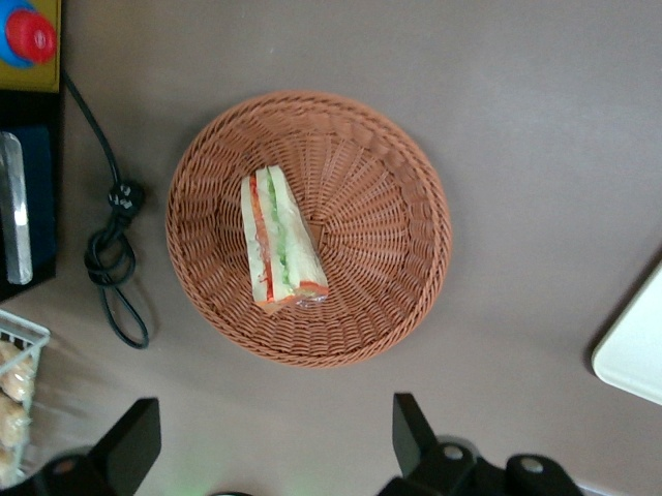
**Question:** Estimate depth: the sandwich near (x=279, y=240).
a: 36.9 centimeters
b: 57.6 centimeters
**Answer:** a: 36.9 centimeters

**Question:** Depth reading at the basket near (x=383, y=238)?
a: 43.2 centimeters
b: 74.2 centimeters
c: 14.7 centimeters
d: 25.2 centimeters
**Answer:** a: 43.2 centimeters

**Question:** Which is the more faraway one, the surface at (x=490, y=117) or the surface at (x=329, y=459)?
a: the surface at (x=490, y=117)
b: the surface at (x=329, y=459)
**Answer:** b: the surface at (x=329, y=459)

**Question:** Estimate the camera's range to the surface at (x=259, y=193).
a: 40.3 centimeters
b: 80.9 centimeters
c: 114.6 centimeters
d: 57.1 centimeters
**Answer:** a: 40.3 centimeters

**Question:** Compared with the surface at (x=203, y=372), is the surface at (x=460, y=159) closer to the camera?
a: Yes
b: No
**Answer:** a: Yes

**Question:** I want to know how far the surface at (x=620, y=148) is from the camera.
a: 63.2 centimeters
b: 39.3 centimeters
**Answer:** b: 39.3 centimeters

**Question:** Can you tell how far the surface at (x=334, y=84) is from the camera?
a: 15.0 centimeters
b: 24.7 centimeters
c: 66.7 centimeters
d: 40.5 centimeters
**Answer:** d: 40.5 centimeters

